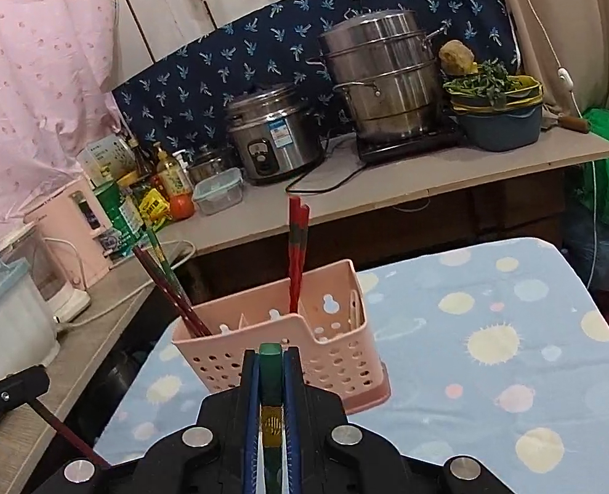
Between the spot at pixel (415,327) and the spot at pixel (85,210), what's closest to the camera?
A) the spot at pixel (85,210)
B) the spot at pixel (415,327)
-> B
does the spot at pixel (292,181) sit closer to the lens than the spot at pixel (361,43) does
A) Yes
B) No
-> B
Along the viewing direction, how far away is the spot at pixel (357,245)?
A) 92.3cm
B) 190.3cm
C) 392.4cm
D) 809.4cm
-> A
The spot at pixel (550,275) further away than the spot at pixel (273,169)?
A) Yes
B) No
-> B
What's the length of the vector from the spot at pixel (85,210) to the spot at pixel (361,43)?
A) 77.6cm
B) 150.2cm
-> A
